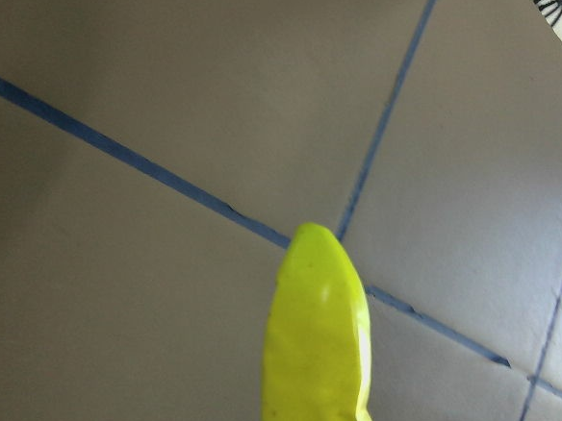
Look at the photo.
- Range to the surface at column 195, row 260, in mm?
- 344 millimeters
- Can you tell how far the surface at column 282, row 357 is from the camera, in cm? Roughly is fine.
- 13 centimeters
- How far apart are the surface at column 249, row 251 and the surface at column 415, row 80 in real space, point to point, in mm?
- 244 millimeters
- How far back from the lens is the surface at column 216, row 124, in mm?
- 345 millimeters
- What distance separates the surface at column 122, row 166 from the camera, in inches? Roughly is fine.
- 12 inches
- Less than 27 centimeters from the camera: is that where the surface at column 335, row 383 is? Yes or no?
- yes
